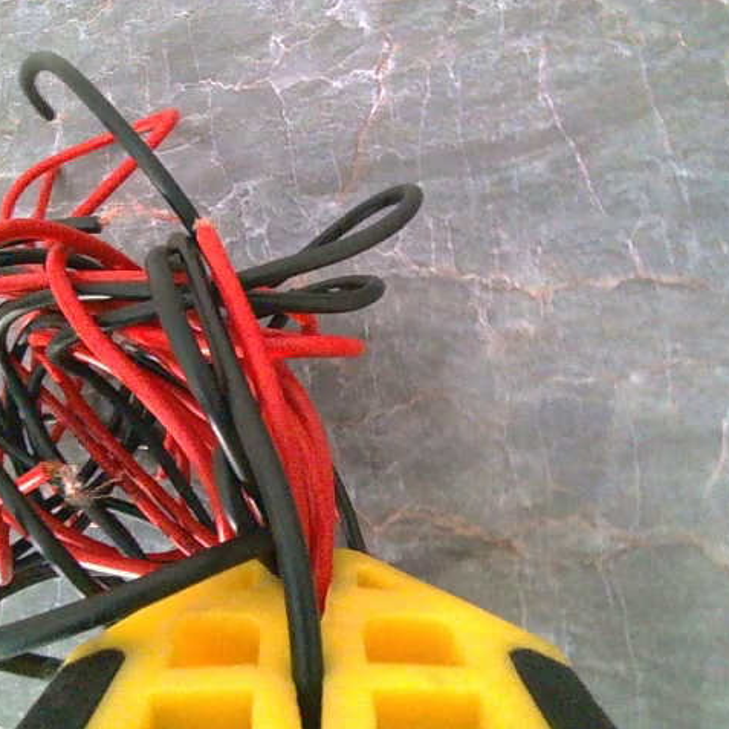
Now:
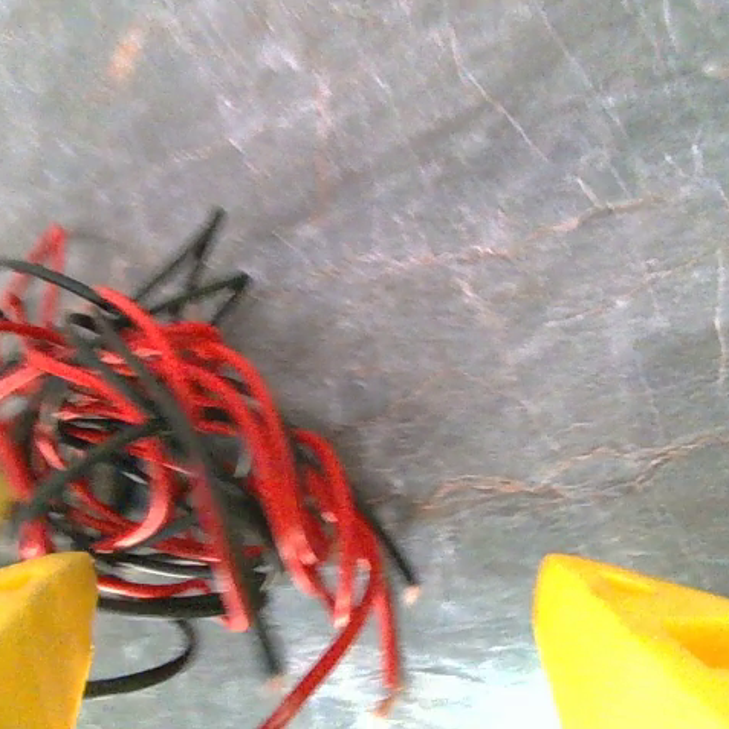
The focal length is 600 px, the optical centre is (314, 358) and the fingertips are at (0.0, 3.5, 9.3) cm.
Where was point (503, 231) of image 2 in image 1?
[537, 269]
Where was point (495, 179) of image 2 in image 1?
[545, 214]
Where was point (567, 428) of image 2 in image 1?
[545, 488]
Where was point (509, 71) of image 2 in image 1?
[591, 109]
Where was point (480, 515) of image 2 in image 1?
[427, 551]
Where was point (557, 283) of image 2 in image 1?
[576, 338]
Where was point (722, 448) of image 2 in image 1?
[693, 550]
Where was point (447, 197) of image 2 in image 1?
[488, 217]
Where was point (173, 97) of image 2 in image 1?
[221, 18]
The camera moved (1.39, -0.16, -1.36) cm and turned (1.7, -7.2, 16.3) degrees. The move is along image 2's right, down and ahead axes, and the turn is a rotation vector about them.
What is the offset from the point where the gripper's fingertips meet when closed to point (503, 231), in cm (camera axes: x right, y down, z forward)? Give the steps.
Match in image 1: (537, 269)
Lens distortion: small
Corrected for the turn = (537, 269) rotated by (-1.7, 7.2, -16.3) degrees = (591, 210)
Shift in x = 591 - 503 = 88 px
Pixels from centre = 591 - 314 = 277 px
Depth = (focal length * move right - pixels from centre * move ahead) / shift = (600 * 1.39 - 277 * (-1.36)) / 88 = (834 - (-376.72)) / 88 = 1210.72 / 88 = 13.8 cm
Right of the camera = (x - centre x) * depth / focal length = (503 - 314) * 13.8 / 600 = 4.3 cm
Down from the camera = (y - centre y) * depth / focal length = (231 - 358) * 13.8 / 600 = -2.9 cm
Offset = (right, down, depth) - fingertips = (4.3, -2.9, 13.8) - (0.0, 3.5, 9.3) = (4.3, -6.4, 4.5) cm
Between the fingers? no
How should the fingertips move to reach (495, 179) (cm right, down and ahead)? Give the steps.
Match in image 1: (545, 214)
Lens distortion: small
Corrected for the turn = (545, 214) rotated by (-1.7, 7.2, -16.3) degrees = (582, 153)
Shift in x = 582 - 495 = 87 px
Pixels from centre = 582 - 314 = 268 px
Depth = (focal length * move right - pixels from centre * move ahead) / shift = (600 * 1.39 - 268 * (-1.36)) / 87 = (834 - (-364.48)) / 87 = 1198.48 / 87 = 13.8 cm
Right of the camera = (x - centre x) * depth / focal length = (495 - 314) * 13.8 / 600 = 4.2 cm
Down from the camera = (y - centre y) * depth / focal length = (179 - 358) * 13.8 / 600 = -4.1 cm
Offset = (right, down, depth) - fingertips = (4.2, -4.1, 13.8) - (0.0, 3.5, 9.3) = (4.2, -7.6, 4.5) cm
Between the fingers? no
